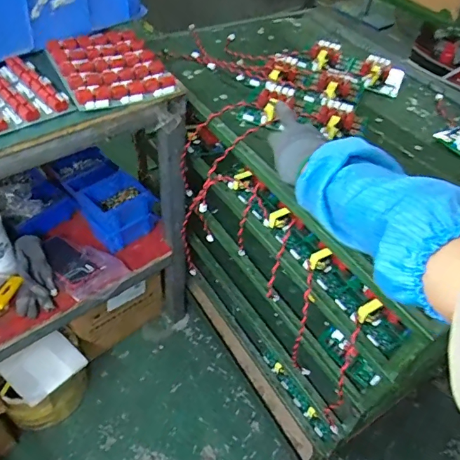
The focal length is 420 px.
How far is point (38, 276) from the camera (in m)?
0.864
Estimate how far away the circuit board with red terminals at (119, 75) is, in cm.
72.1
